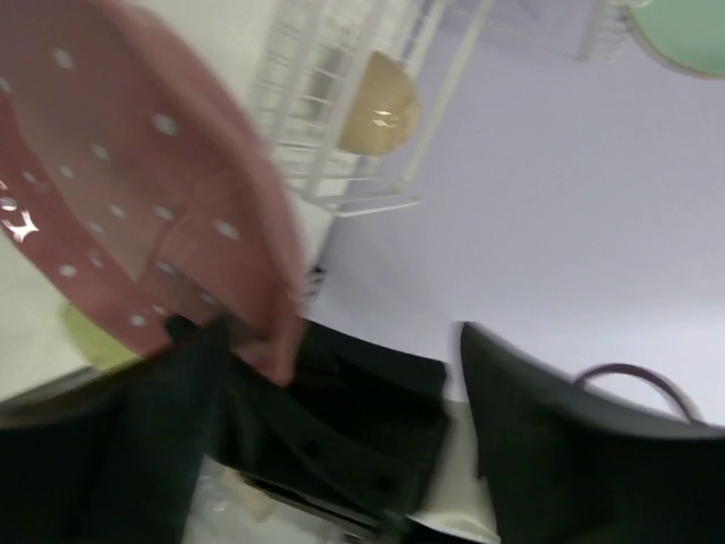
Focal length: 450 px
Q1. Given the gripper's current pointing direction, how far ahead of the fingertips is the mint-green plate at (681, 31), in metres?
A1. approximately 0.298 metres

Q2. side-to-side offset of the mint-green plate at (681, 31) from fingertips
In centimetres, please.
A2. right by 26.0 centimetres

